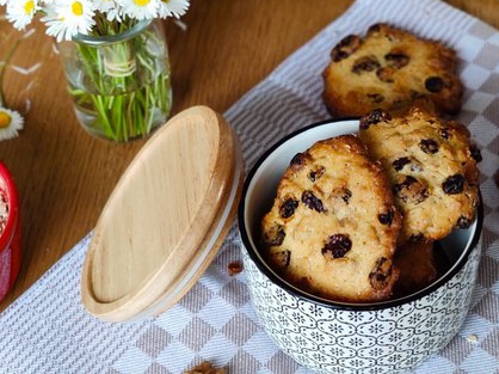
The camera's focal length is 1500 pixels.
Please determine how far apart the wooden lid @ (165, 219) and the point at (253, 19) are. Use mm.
195
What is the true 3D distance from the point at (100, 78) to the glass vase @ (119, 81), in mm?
10
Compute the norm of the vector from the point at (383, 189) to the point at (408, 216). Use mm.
19
